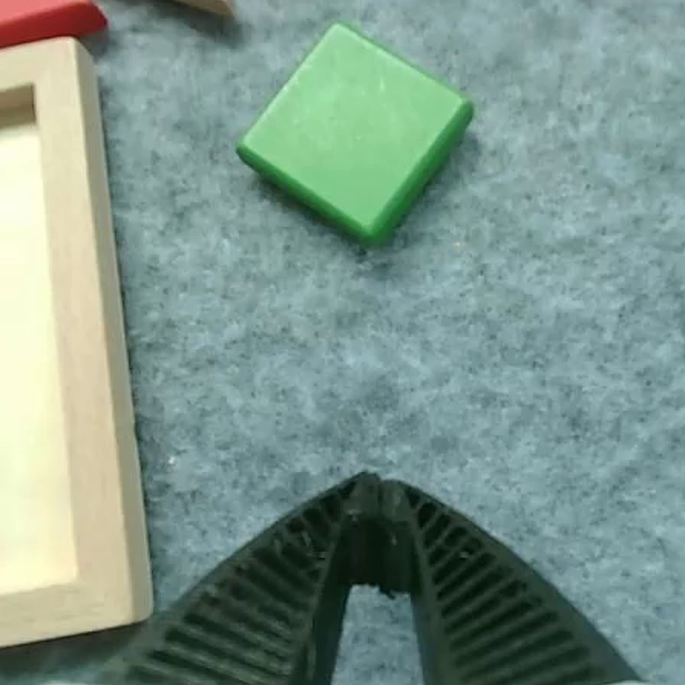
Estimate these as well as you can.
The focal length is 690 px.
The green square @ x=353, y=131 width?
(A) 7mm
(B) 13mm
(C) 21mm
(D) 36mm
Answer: D
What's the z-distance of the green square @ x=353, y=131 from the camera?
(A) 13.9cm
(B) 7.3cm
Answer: A
